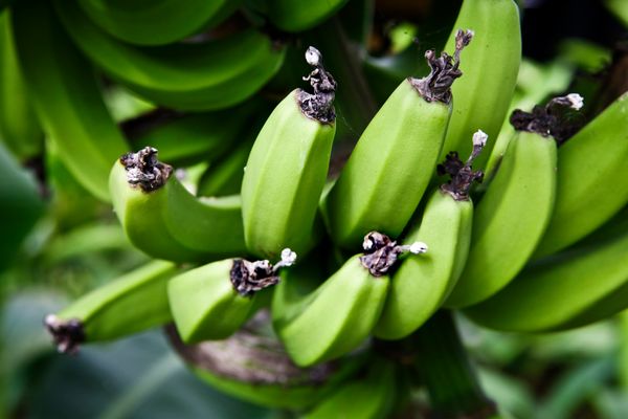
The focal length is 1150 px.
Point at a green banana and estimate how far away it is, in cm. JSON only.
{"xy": [396, 154], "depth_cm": 50.7}
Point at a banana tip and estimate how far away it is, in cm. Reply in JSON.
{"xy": [65, 333], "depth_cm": 60.2}
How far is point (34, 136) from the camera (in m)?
0.766
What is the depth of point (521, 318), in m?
0.595
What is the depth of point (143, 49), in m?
0.633
